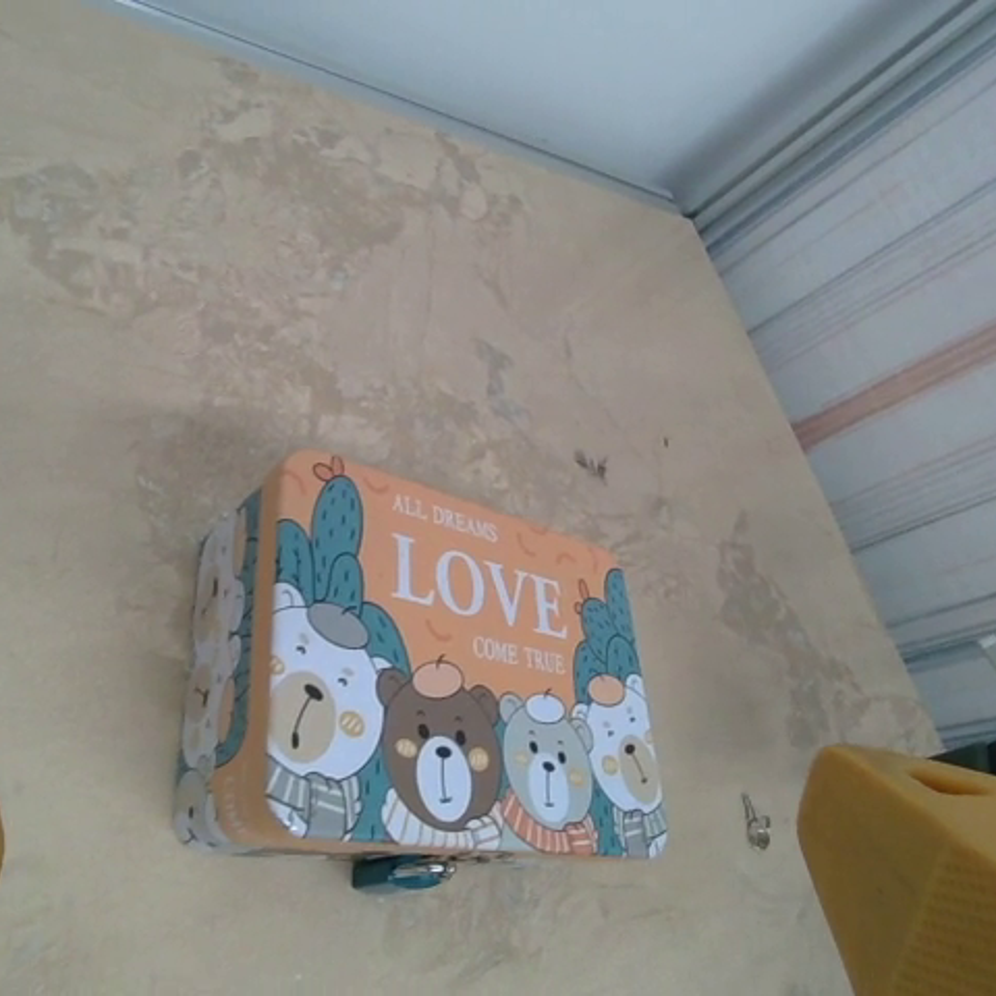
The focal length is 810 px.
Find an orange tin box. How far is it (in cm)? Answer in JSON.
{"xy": [445, 623], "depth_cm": 28.9}
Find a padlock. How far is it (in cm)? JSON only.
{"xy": [403, 874], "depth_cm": 28.7}
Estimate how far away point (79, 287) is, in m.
0.347
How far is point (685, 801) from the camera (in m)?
0.434
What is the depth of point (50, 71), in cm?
38.9
